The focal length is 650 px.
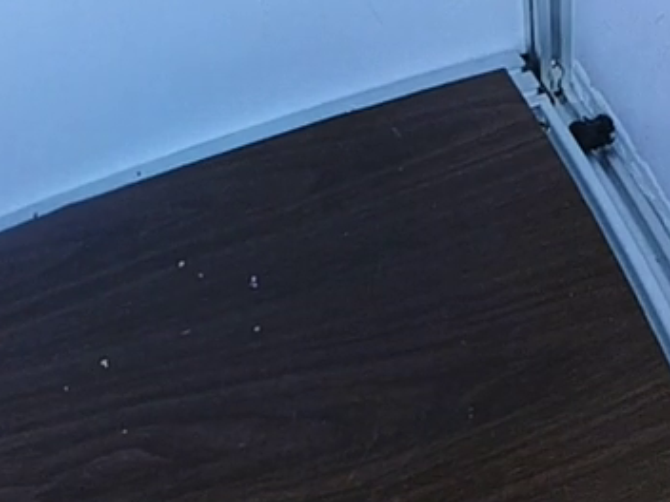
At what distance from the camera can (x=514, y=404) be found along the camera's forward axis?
0.327 metres

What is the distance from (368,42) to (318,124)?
77mm

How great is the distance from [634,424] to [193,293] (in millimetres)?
282

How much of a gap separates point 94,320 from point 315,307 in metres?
0.158

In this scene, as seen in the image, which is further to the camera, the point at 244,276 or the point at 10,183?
the point at 10,183

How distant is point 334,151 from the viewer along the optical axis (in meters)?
0.470

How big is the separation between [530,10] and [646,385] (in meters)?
0.320

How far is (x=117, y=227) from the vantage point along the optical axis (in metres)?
0.474

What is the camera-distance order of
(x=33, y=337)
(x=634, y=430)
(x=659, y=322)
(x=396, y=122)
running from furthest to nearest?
(x=396, y=122) > (x=33, y=337) > (x=659, y=322) > (x=634, y=430)

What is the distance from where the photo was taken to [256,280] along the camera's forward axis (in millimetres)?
415

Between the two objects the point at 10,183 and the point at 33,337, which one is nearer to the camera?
the point at 33,337

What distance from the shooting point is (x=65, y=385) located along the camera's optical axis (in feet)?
1.302

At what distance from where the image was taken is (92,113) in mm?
487

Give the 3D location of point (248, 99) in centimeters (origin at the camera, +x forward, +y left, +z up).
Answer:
(50.6, 6.9, 12.1)

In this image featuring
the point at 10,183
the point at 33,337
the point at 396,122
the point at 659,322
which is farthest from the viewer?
the point at 10,183

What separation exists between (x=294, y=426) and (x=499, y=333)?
126mm

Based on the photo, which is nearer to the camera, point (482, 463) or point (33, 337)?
point (482, 463)

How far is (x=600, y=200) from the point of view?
1.292 ft

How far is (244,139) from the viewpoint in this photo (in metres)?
0.502

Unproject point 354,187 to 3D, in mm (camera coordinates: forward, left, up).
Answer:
(445, -14, 44)

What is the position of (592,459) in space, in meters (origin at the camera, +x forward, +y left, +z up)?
(0.299, -0.131, -0.105)

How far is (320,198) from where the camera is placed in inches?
17.53

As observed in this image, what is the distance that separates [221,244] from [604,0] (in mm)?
332
